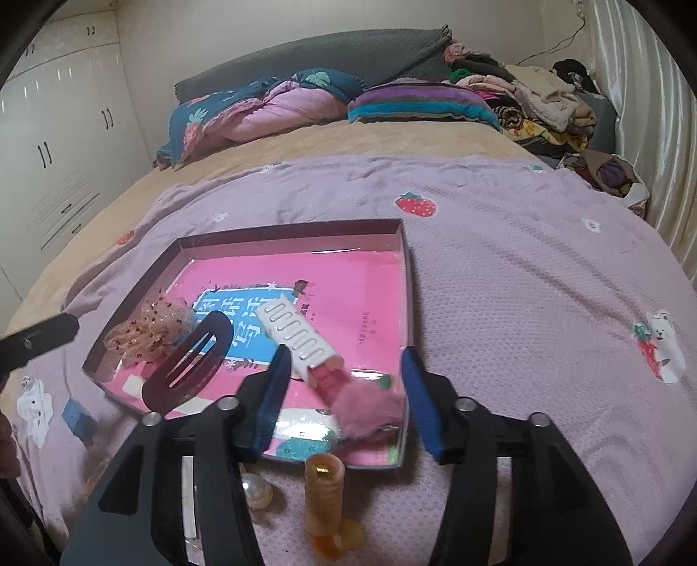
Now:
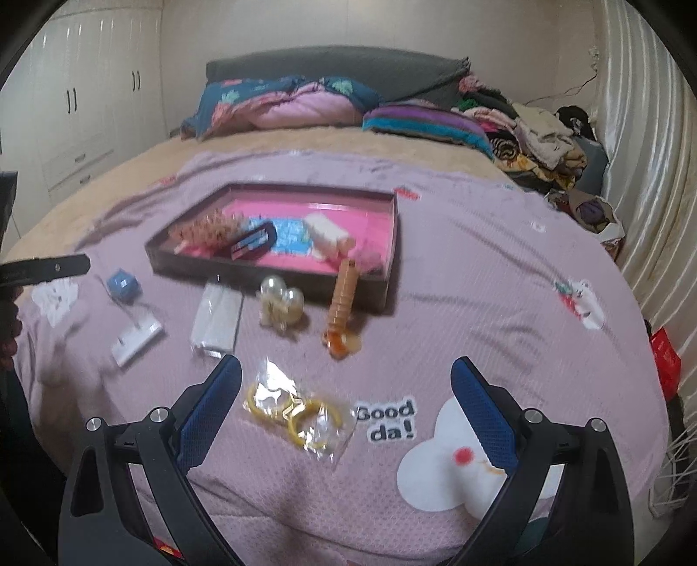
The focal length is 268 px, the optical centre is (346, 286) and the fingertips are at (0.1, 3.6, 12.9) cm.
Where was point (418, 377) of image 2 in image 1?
out of view
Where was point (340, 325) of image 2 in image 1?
[328, 533]
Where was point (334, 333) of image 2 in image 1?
[322, 537]
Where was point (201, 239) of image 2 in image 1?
[141, 349]
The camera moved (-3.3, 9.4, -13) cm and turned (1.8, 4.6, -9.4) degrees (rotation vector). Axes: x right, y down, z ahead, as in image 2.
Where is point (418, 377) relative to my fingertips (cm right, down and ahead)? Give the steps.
Same point in image 1: out of view, so can't triangulate
Estimated depth ≈ 20.1 cm
Right of the camera ≈ 5.8 cm
Down from the camera ≈ 7.4 cm
From the fingertips = (right, down, depth) - fingertips = (5.8, 7.4, 20.1) - (0.1, 3.6, 12.9) = (5.7, 3.8, 7.2) cm
Is that point where the fingertips would close? no
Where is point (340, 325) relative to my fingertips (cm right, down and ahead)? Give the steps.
Same point in image 1: (328, 533)
Lens distortion: too large to triangulate
Estimated depth ≈ 22.2 cm
Right of the camera = (x - centre x) · depth / focal length = (340 - 346) · 22.2 / 268 = -0.5 cm
Down from the camera = (y - centre y) · depth / focal length = (325 - 286) · 22.2 / 268 = 3.2 cm
From the fingertips = (right, down, depth) - fingertips = (-0.5, 3.2, 22.2) - (0.1, 3.6, 12.9) = (-0.6, -0.4, 9.3) cm
Is that point where the fingertips would close? no
